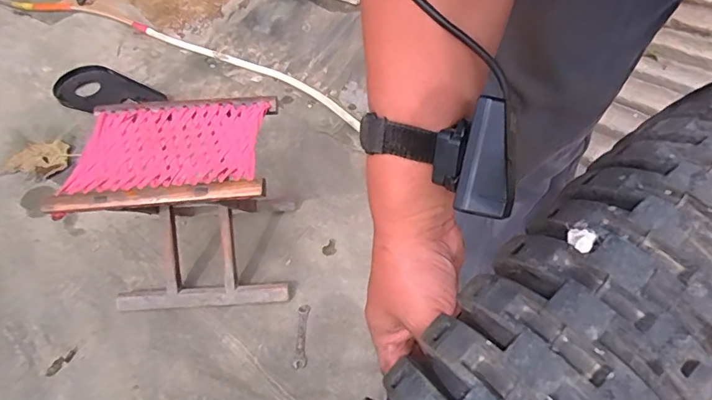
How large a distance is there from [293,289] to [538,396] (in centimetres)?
83.5

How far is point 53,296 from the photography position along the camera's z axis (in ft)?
3.021

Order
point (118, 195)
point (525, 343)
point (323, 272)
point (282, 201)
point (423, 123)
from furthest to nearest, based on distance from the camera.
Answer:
point (282, 201) > point (323, 272) > point (118, 195) > point (423, 123) > point (525, 343)

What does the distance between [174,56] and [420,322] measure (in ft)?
4.681

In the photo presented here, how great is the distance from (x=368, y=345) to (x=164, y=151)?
46.0 cm

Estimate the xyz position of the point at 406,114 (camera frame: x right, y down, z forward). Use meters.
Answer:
(0.031, -0.052, 0.295)

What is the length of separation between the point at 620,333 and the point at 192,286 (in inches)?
35.87

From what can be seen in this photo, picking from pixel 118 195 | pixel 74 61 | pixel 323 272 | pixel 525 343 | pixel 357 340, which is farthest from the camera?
pixel 74 61

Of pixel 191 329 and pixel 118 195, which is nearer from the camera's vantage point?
pixel 118 195

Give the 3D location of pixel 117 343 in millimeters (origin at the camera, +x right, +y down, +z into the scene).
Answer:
(-422, 254, 847)

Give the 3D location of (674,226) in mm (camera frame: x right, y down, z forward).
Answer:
(72, 6, 108)

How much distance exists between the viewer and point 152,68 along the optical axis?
1446 millimetres

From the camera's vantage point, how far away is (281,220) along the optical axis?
103.4cm

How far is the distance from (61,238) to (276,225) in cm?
45.6

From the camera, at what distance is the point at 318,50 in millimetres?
1453

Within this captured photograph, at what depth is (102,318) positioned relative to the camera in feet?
2.900

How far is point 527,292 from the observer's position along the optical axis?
11.0cm

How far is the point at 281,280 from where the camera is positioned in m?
0.923

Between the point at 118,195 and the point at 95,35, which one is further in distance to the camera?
the point at 95,35

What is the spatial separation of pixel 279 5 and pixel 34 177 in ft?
2.914

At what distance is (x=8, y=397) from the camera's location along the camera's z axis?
0.779m

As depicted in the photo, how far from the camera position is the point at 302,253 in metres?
0.970

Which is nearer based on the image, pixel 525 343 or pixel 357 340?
pixel 525 343
